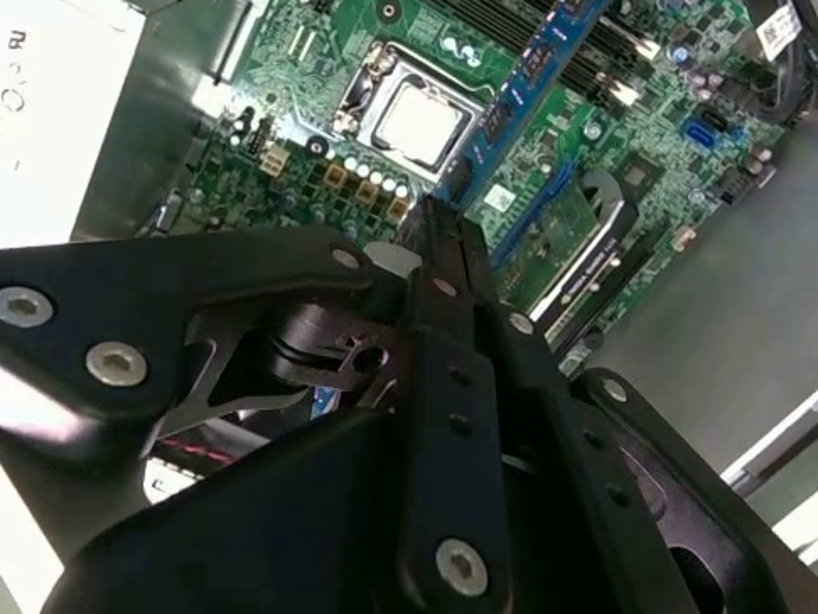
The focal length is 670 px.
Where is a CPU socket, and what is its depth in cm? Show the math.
Position in the image: (407, 110)
Opposite edges: (384, 156), (434, 64)
Size in the image = √((434 − 384)² + (156 − 64)²) = 105 px
Real size ≈ 5.0 cm
Depth = focal length × real size ÷ size in the image = 670 × 5.0 ÷ 105 = 31.9 cm
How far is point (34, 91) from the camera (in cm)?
18.7
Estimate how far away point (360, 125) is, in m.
0.329
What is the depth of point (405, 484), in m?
0.073
